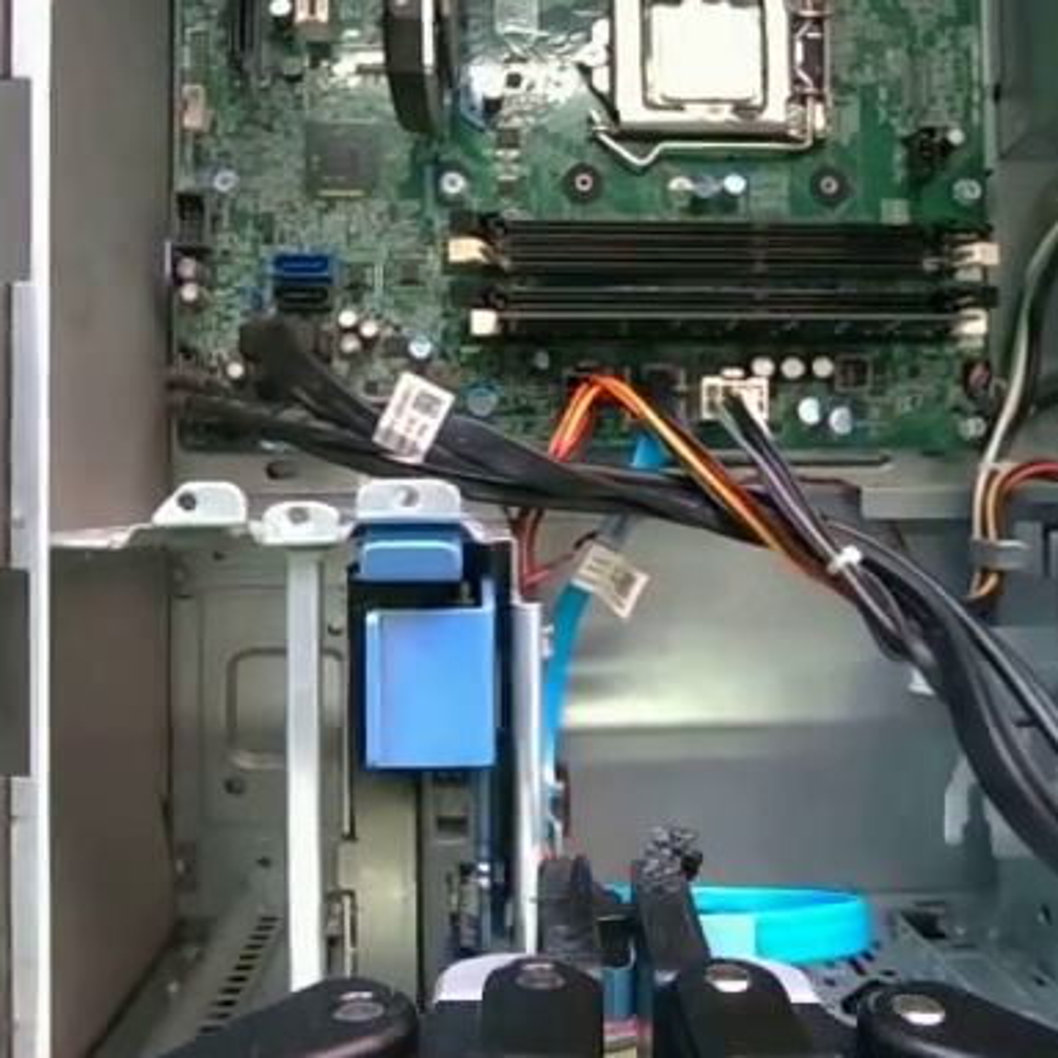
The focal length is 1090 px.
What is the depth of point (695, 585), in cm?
34.3
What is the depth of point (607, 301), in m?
0.31
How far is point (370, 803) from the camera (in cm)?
18.5
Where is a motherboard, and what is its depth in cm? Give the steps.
Location: (563, 92)
Edges: (177, 129), (984, 129)
Apparent size = 984 - 177 = 807 px
True size ≈ 24.3 cm
Depth = focal length * true size / apparent size = 1090 * 24.3 / 807 = 32.8 cm
